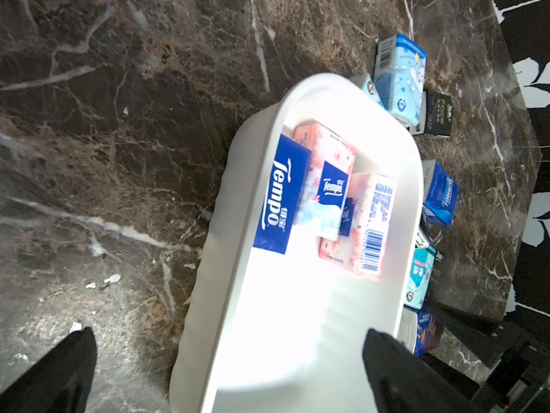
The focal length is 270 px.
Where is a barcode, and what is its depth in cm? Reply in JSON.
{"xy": [374, 236], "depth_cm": 19.9}
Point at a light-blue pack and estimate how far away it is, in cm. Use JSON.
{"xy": [401, 57], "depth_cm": 25.4}
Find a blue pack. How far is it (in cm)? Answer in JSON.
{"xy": [293, 156], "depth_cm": 17.7}
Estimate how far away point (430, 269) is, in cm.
30.8
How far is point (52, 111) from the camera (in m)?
0.137
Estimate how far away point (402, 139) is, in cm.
19.9
